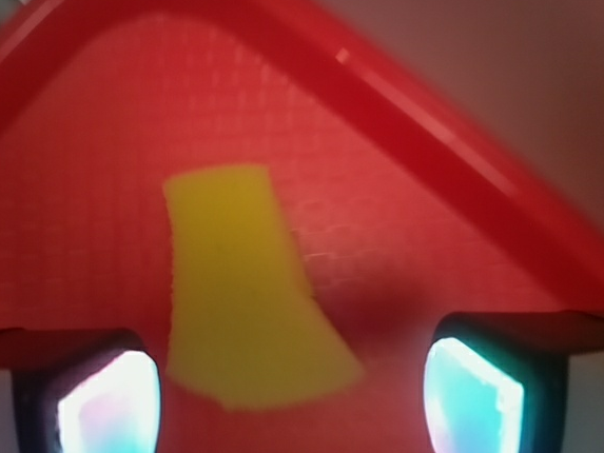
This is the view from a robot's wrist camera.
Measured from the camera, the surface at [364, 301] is 11 centimetres away.
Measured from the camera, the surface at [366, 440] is 10 centimetres away.
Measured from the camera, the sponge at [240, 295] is 8 centimetres away.
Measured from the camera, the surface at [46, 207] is 10 centimetres away.
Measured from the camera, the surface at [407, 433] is 10 centimetres away.
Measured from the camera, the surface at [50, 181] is 10 centimetres away.
